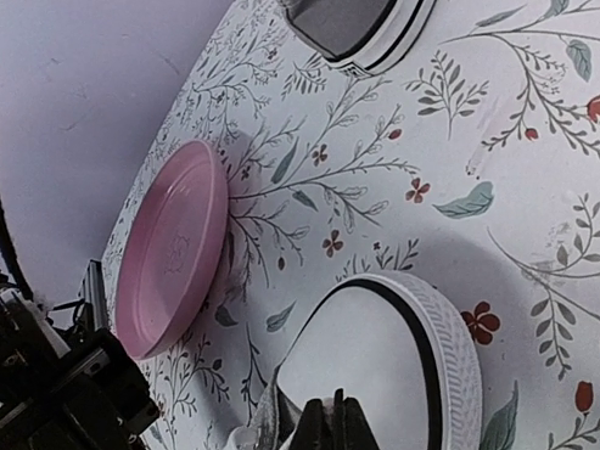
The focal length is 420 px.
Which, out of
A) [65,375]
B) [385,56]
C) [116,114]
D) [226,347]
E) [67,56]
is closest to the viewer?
[65,375]

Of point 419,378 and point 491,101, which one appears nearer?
point 419,378

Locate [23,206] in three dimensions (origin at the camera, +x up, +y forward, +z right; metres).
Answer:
(0.026, 0.605, -0.474)

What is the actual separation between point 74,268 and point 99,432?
619mm

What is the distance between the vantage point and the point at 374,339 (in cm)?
12.3

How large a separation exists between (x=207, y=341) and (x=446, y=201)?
19.2 centimetres

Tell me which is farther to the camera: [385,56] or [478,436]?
[385,56]

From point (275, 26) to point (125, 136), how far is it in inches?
14.74

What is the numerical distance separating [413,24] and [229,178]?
0.19 metres

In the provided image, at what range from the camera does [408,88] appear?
20.6cm

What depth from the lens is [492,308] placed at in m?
0.14

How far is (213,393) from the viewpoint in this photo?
0.25m

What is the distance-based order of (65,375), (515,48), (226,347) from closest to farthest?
(515,48) → (65,375) → (226,347)

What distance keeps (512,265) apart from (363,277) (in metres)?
0.06

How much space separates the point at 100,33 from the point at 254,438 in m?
0.64

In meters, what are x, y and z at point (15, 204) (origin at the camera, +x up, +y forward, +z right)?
(0.027, 0.597, -0.488)

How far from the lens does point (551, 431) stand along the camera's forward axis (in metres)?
0.10

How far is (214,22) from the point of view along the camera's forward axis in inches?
24.58

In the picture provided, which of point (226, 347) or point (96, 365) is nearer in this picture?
point (96, 365)

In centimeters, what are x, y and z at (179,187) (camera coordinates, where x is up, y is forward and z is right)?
(3.5, 39.3, -11.8)

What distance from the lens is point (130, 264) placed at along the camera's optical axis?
1.333ft

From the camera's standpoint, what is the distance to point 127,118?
0.63 metres

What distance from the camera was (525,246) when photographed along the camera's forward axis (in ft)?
0.43
